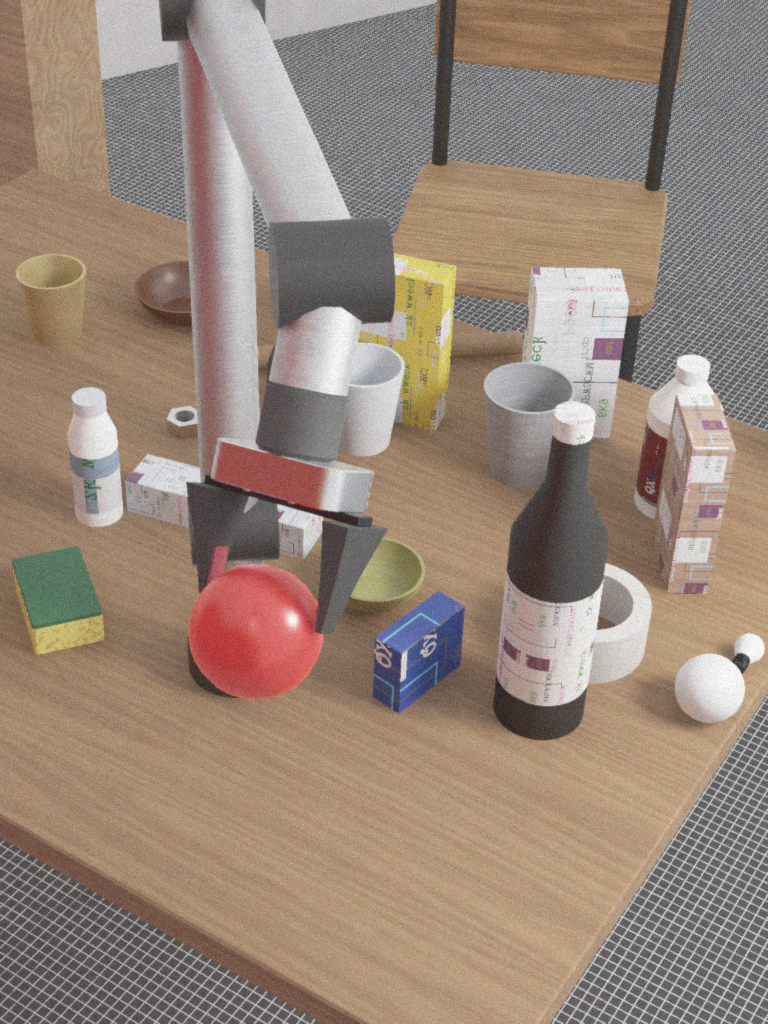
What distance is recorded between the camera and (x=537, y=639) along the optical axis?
131.1cm

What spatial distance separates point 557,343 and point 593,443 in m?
0.12

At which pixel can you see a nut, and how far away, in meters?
(183, 423), 1.684 meters

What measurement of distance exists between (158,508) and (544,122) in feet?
9.38

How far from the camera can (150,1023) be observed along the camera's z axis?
211.7 cm

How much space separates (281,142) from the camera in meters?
1.02

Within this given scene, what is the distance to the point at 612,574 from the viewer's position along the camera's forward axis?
4.830 feet

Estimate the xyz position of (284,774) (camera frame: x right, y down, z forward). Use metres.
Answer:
(-0.079, 0.210, 1.340)

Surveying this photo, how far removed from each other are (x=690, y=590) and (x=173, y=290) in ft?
2.34

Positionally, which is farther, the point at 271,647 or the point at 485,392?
the point at 485,392

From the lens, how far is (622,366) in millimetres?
2724

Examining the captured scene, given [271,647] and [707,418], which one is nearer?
[271,647]

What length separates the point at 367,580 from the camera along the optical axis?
4.997ft

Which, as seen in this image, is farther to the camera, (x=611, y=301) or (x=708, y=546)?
(x=611, y=301)

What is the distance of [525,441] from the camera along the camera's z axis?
1598mm

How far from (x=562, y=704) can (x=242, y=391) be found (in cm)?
36.5

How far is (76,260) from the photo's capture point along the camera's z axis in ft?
5.93

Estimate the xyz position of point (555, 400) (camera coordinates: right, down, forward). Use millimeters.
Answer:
(168, -109, 1643)

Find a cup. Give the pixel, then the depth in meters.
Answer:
[522, 430], 1.589 meters
